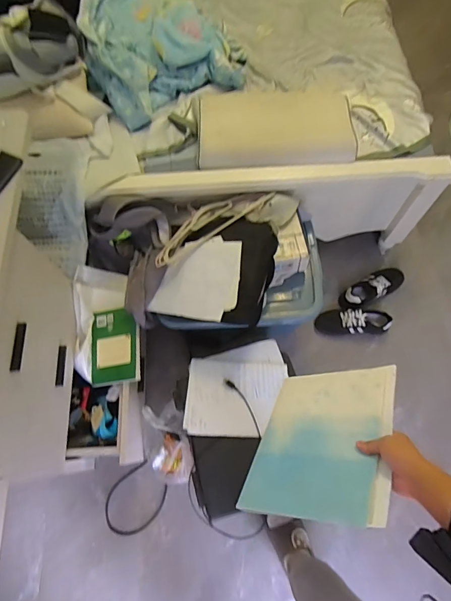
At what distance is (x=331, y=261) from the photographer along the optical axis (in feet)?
4.940

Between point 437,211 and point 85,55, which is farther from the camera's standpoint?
point 437,211

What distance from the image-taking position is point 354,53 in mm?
1348

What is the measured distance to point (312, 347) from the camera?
1.464 metres

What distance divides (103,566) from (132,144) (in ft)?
4.640

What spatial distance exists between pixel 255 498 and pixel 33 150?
3.885ft

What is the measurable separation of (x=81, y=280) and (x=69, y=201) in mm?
249

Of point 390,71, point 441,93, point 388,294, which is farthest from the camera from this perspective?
point 441,93

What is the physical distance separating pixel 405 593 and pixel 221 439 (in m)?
0.743

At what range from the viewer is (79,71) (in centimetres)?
126.7

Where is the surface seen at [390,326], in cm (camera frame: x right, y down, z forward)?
(63.1, 10.1, 140.8)

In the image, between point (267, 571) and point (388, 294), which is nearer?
point (267, 571)

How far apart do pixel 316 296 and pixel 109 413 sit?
0.759 metres

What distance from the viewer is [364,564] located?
3.862 ft

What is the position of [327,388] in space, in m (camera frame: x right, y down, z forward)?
(0.211, 0.182, 0.763)

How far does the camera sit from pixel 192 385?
3.728 feet

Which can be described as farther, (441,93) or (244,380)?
(441,93)

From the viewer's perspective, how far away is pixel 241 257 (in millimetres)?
1049

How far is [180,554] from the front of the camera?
1.222 metres

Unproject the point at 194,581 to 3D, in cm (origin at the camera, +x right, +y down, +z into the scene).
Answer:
(-10.2, 92.3, 120.9)

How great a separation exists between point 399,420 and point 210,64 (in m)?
1.411

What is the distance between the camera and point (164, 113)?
126.0 centimetres

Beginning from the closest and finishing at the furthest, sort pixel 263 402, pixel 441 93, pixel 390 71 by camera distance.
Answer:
pixel 263 402
pixel 390 71
pixel 441 93
